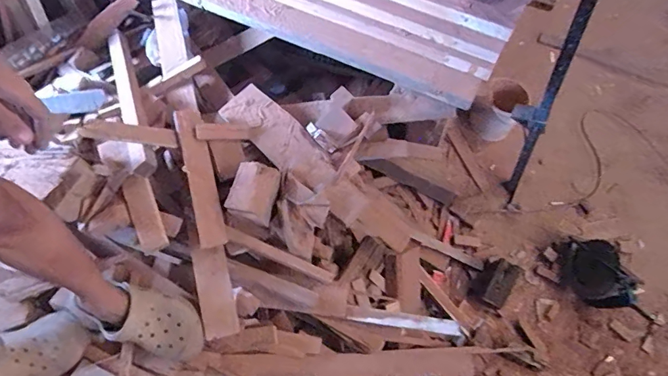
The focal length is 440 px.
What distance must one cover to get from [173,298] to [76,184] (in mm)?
316

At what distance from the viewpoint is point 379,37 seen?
102.2 centimetres

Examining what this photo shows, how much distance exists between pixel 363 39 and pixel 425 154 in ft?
1.341

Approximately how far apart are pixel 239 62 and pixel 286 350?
106.4cm

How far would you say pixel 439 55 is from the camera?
3.273ft

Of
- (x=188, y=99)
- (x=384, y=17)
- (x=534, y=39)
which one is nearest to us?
(x=384, y=17)

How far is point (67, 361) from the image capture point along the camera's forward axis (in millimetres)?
852

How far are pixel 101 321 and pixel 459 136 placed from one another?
1.477 meters

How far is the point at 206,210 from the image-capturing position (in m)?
0.917

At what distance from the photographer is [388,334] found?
1255mm

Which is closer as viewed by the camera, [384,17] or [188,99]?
[384,17]

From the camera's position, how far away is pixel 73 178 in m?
0.929

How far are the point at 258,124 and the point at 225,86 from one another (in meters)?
0.220

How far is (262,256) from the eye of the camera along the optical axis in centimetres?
97.3

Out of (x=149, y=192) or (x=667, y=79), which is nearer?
(x=149, y=192)

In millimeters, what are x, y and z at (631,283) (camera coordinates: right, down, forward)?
(1000, 322, 1483)

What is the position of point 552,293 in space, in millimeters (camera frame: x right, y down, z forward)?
(797, 385, 1609)

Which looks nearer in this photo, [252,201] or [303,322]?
[252,201]

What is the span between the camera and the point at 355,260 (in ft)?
4.268

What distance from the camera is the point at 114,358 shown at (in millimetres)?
883

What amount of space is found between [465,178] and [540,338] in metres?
0.644

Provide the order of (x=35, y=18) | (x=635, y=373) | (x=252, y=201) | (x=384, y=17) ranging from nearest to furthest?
1. (x=252, y=201)
2. (x=384, y=17)
3. (x=35, y=18)
4. (x=635, y=373)

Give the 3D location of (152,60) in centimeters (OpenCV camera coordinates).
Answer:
(-48.5, -33.9, 117.7)
